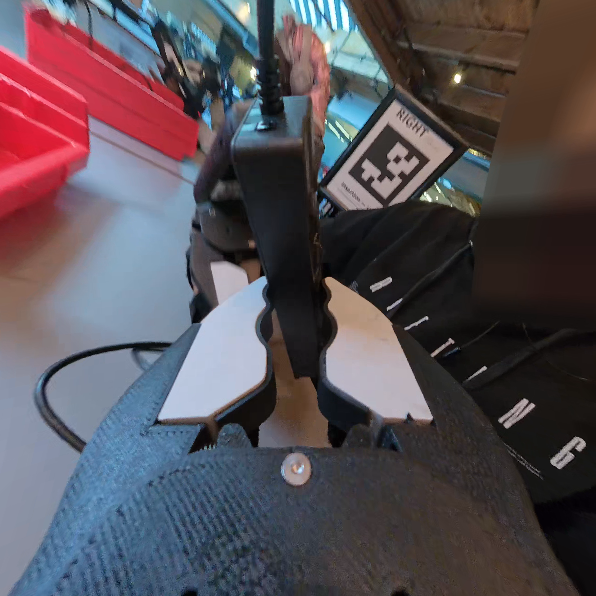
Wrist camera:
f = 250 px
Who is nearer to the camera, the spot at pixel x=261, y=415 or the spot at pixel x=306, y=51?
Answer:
The spot at pixel x=261, y=415.
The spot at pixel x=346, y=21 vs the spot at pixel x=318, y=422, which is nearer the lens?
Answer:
The spot at pixel x=318, y=422.
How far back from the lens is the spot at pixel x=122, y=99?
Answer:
0.504 m.
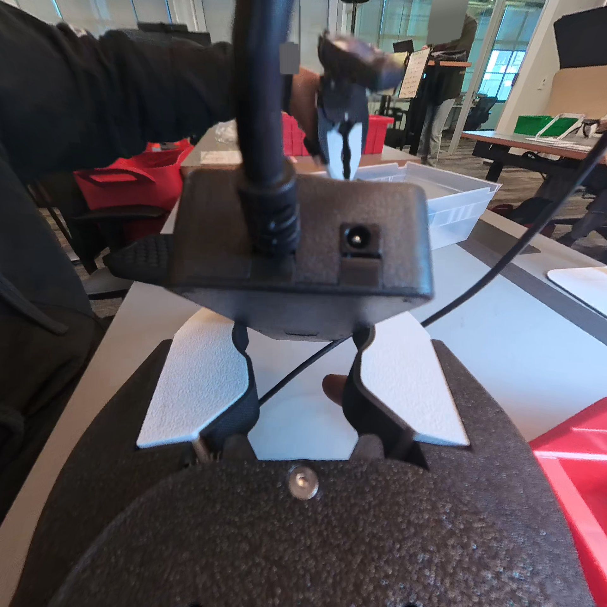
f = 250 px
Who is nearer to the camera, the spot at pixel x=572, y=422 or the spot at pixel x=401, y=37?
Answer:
The spot at pixel x=572, y=422.
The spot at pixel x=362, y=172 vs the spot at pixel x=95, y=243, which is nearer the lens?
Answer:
The spot at pixel x=362, y=172.
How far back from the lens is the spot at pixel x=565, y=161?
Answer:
1.421 m.
